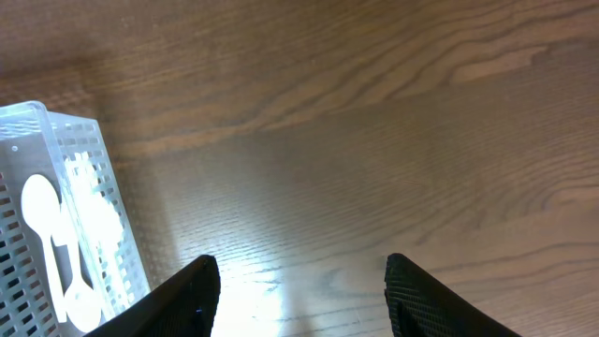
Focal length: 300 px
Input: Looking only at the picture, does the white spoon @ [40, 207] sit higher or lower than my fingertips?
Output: higher
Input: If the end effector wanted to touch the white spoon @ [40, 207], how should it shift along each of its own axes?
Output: left 27.8 centimetres, then down 10.4 centimetres, then forward 20.4 centimetres
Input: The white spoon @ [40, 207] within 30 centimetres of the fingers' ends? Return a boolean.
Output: false
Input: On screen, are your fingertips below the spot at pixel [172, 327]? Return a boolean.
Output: false
